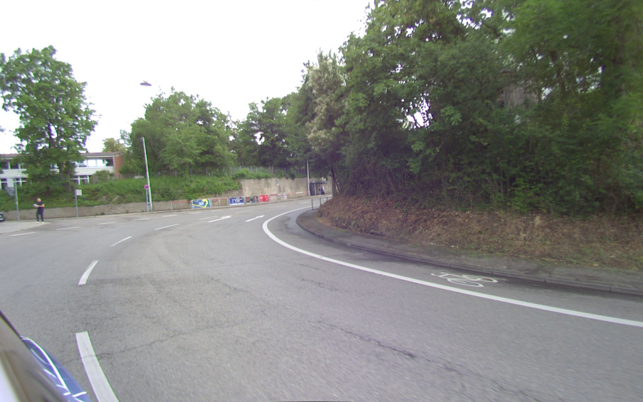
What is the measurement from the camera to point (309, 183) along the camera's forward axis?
63.0 meters

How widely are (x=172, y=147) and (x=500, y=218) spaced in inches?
1508

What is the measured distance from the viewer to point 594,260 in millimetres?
7379

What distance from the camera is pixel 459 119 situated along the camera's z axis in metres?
11.0

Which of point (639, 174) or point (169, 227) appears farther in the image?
point (169, 227)

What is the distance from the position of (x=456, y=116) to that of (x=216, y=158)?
40064 millimetres

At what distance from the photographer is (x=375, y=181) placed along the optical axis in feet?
50.2

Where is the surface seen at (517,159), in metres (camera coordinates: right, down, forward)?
(5.93, -1.16, 9.87)

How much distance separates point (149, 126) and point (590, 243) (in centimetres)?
4713

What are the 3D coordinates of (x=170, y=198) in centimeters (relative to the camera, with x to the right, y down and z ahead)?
(-1746, -17, 3997)

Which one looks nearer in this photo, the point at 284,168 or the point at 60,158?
the point at 60,158

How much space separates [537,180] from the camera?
9052mm

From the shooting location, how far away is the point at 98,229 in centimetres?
1605

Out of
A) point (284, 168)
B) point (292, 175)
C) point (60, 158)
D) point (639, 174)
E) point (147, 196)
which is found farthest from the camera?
point (284, 168)

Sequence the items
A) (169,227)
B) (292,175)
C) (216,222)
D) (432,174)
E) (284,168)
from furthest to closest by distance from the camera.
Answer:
(284,168), (292,175), (216,222), (169,227), (432,174)

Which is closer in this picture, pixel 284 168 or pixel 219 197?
pixel 219 197

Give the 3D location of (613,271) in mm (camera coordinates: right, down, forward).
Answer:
(5918, 1392, 6656)

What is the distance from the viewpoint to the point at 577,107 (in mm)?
8720

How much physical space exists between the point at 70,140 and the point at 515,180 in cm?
4348

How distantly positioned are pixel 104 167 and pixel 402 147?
62.8 metres

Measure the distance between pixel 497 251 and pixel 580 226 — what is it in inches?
79.0

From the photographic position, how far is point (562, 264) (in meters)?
7.41

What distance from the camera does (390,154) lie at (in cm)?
1392
